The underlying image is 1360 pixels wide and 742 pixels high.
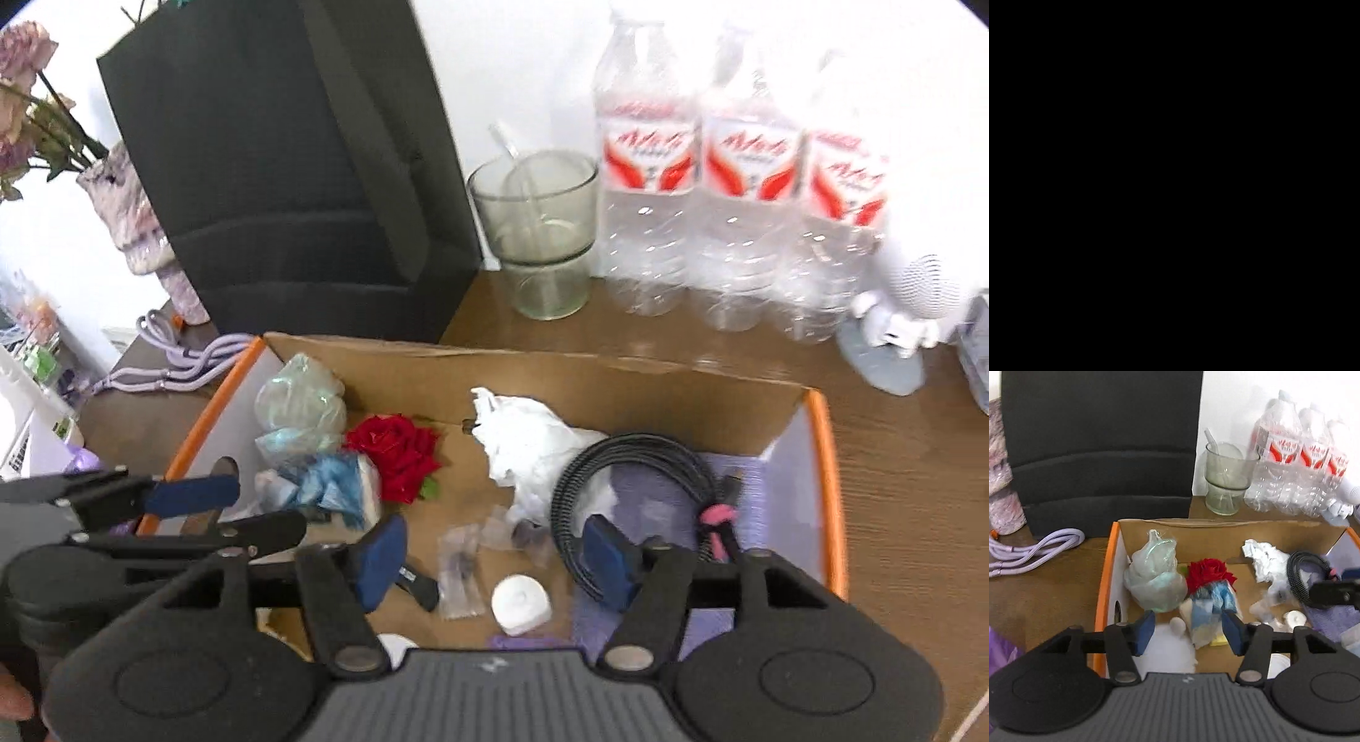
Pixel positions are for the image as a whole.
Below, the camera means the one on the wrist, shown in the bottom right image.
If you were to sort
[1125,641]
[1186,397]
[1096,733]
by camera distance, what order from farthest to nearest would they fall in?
[1186,397], [1125,641], [1096,733]

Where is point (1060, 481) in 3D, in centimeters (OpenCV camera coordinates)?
(-15.0, -9.7, 23.7)

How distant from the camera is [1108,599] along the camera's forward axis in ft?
0.528

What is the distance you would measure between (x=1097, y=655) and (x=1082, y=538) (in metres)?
0.188

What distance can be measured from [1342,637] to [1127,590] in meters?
0.258

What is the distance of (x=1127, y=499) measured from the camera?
26.7 cm

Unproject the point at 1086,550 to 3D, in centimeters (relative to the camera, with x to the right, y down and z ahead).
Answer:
(-12.5, -0.9, 28.3)

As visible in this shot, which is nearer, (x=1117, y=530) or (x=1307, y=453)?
(x=1117, y=530)

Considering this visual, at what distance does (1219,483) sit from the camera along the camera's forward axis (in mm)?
310

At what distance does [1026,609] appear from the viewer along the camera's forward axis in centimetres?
21.5

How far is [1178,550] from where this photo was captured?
9.71 inches

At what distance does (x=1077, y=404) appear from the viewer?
0.560ft

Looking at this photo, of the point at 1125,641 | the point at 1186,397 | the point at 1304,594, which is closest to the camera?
the point at 1125,641

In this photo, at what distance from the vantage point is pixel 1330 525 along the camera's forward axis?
23.7 cm

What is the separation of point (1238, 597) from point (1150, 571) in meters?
0.111

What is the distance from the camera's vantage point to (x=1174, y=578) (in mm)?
202

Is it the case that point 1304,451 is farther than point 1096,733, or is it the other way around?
point 1304,451

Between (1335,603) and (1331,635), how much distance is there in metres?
0.136

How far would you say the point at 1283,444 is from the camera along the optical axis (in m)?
0.257

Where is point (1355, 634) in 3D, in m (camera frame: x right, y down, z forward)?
(0.198, 0.086, 0.160)

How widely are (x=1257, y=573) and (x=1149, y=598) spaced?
0.135 m

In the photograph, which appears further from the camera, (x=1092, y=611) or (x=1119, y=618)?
(x=1092, y=611)

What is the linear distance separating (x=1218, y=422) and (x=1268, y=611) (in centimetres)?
28.9
